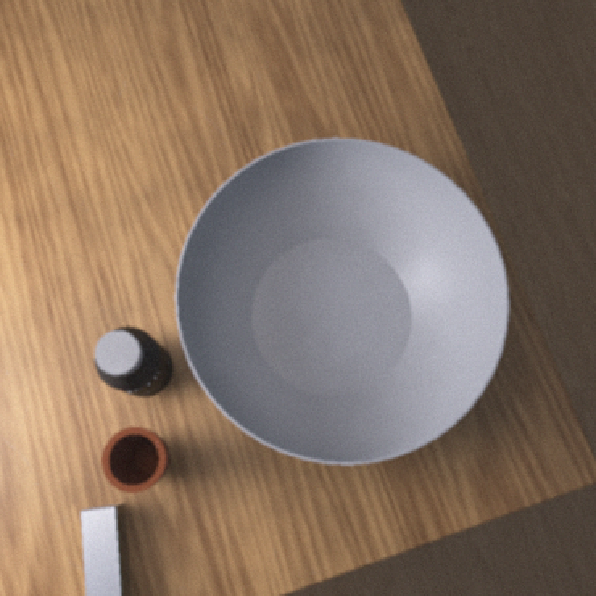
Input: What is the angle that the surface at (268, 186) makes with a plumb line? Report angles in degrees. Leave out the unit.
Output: 23
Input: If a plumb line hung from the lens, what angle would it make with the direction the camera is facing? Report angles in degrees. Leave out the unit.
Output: 12
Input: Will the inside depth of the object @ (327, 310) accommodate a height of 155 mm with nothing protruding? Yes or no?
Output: no
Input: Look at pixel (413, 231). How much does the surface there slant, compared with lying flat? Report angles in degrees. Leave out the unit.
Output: 47
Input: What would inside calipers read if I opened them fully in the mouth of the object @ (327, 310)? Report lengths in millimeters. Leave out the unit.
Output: 235
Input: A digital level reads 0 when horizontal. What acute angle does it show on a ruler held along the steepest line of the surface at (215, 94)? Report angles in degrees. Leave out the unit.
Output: 0
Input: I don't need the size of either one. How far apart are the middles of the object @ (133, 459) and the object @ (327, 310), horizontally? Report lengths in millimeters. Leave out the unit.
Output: 188
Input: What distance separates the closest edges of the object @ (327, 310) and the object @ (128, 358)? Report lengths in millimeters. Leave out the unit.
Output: 20
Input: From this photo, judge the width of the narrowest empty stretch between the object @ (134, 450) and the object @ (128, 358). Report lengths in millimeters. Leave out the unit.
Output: 26
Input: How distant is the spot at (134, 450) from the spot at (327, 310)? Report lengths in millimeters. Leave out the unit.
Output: 193
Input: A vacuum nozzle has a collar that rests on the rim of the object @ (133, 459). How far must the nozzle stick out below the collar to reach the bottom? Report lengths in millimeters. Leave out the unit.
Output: 60
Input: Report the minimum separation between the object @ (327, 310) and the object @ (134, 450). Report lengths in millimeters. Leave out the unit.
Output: 47
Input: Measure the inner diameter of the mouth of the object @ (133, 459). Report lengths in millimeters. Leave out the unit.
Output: 36
